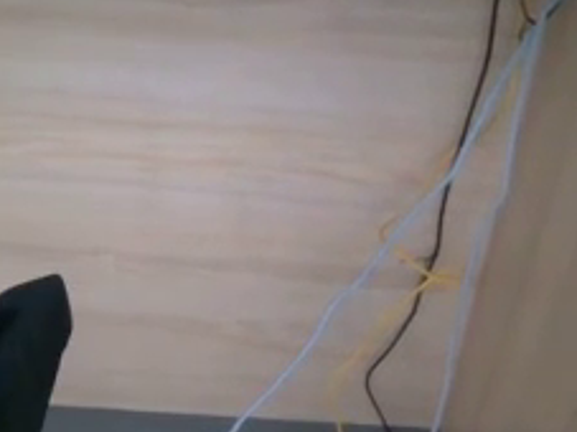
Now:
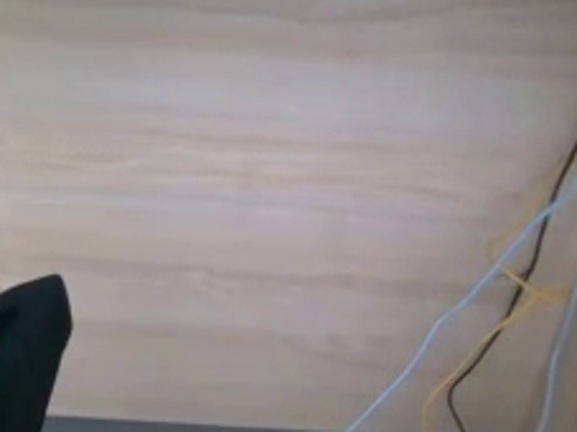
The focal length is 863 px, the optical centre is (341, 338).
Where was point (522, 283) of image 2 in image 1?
[424, 267]
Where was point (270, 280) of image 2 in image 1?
[180, 264]
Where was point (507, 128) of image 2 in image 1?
[397, 110]
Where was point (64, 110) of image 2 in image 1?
out of view
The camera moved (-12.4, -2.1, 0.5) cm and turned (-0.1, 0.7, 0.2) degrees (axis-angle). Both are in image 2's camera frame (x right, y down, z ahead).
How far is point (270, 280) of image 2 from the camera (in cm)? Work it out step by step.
Match in image 1: (180, 264)
Lens distortion: small
Corrected for the turn = (180, 264) rotated by (0.1, -0.7, -0.2) degrees = (169, 263)
Shift in x = 169 - 270 = -101 px
Pixels from centre = 169 - 341 = -172 px
Depth = (focal length * move right - pixels from centre * move ahead) / shift = (863 * (-12.4) - (-172) * 0.5) / (-101) = (-10701.2 - (-86)) / (-101) = -10615.2 / (-101) = 105.1 cm
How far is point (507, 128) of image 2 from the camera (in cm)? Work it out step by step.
Match in image 1: (397, 110)
Lens distortion: small
Corrected for the turn = (397, 110) rotated by (0.1, -0.7, -0.2) degrees = (386, 108)
Shift in x = 386 - 507 = -121 px
Pixels from centre = 386 - 341 = 45 px
Depth = (focal length * move right - pixels from centre * move ahead) / shift = (863 * (-12.4) - 45 * 0.5) / (-121) = (-10701.2 - 22.5) / (-121) = -10723.7 / (-121) = 88.6 cm
